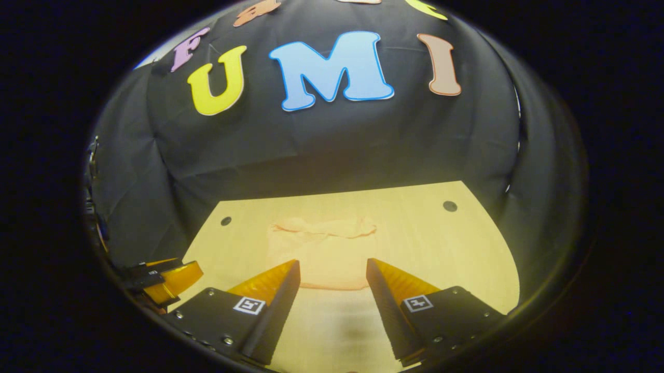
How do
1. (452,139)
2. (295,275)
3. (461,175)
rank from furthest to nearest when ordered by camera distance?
(461,175), (452,139), (295,275)

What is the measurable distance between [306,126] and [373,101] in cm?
14.4

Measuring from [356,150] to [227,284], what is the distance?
0.465 meters

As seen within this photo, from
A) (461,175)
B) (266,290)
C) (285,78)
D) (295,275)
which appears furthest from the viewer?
(461,175)

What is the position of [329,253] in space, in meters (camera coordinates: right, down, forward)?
(-0.009, 0.159, 0.350)

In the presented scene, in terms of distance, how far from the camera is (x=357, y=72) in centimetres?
23.3

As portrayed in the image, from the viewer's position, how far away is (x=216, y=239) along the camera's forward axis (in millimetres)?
416

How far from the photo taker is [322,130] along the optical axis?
30.9cm

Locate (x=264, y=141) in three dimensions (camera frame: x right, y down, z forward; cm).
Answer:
(-15.2, -12.3, 33.1)

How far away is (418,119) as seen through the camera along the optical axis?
275 mm

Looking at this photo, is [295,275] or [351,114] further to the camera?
[351,114]

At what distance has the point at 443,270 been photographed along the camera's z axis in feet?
0.826

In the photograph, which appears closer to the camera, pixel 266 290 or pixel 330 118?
pixel 266 290

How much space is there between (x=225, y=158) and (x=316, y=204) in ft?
0.990

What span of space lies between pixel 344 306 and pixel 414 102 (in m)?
0.458

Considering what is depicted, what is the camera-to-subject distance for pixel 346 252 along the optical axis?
1.135 feet

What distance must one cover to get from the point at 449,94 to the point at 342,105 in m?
0.237

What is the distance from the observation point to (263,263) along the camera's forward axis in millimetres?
336

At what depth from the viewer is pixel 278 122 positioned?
305 millimetres

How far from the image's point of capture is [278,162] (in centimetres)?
35.8

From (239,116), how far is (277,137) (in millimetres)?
114

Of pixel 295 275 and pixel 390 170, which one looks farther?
pixel 390 170

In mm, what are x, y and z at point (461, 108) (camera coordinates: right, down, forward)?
(280, -204, 236)
